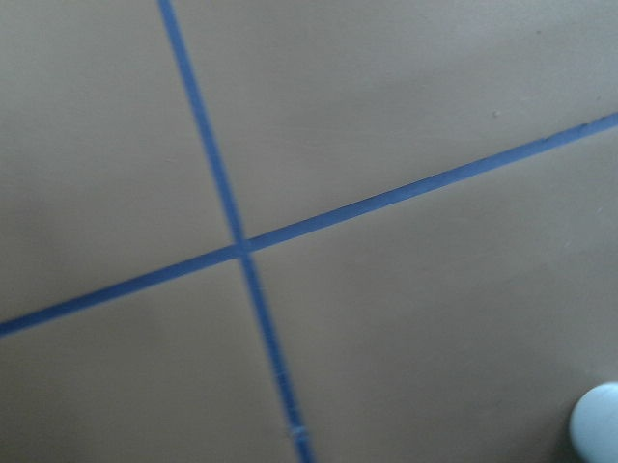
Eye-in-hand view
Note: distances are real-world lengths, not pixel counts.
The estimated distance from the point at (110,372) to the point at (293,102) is twenty-four centimetres.
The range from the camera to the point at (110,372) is thirty-two centimetres.
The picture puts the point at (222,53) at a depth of thirty-four centimetres.
